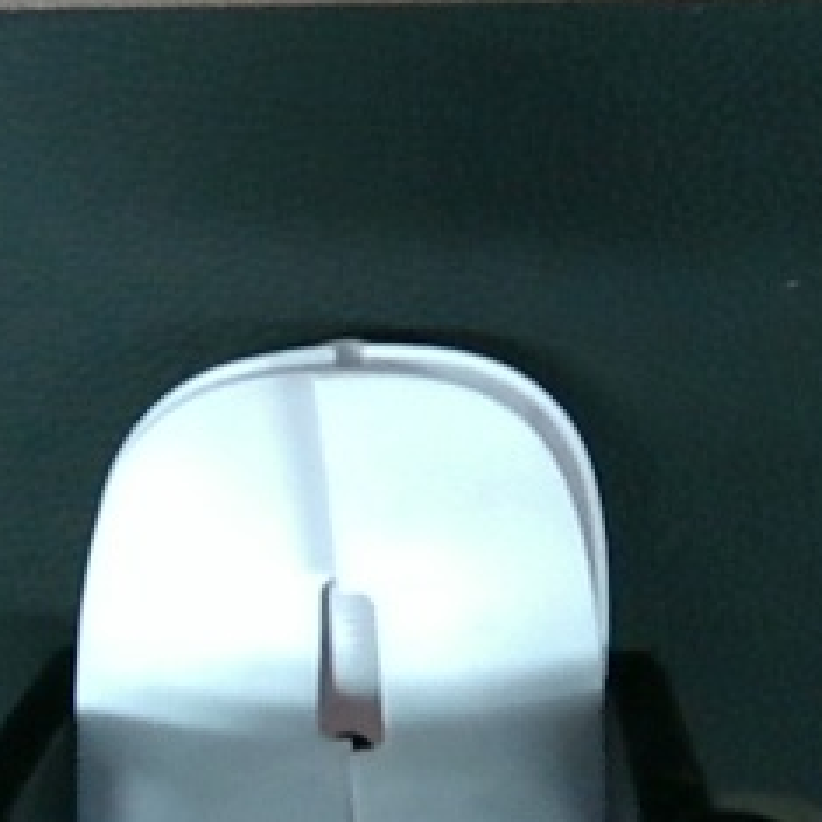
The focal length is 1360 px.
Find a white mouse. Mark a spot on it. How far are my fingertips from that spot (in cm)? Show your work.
Where the fingertips would meet: pixel (352, 765), depth ≈ 16.4 cm
White mouse: pixel (344, 571), depth ≈ 14.3 cm
Forward = object depth - fingertip depth = 14.3 - 16.4 = -2.1 cm
Right of the fingertips ≈ 0.0 cm
Down from the fingertips ≈ -2.9 cm
Straight-line distance = √(forward² + right² + down²) = √((-2.1)² + 0.0² + (-2.9)²) = 3.6 cm
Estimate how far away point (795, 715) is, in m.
0.17
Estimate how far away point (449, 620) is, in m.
0.14
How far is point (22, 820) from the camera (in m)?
0.13
